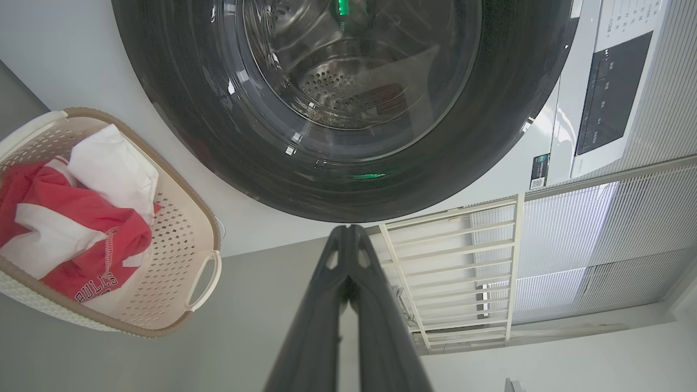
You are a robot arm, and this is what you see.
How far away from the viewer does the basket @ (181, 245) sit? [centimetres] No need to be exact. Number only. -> 52
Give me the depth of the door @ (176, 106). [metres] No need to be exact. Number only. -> 0.36
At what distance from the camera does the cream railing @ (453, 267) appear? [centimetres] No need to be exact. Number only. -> 211
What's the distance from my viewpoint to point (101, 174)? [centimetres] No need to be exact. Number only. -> 36
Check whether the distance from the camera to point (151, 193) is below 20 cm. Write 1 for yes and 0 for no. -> 0
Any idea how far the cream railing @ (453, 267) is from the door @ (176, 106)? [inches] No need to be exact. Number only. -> 85
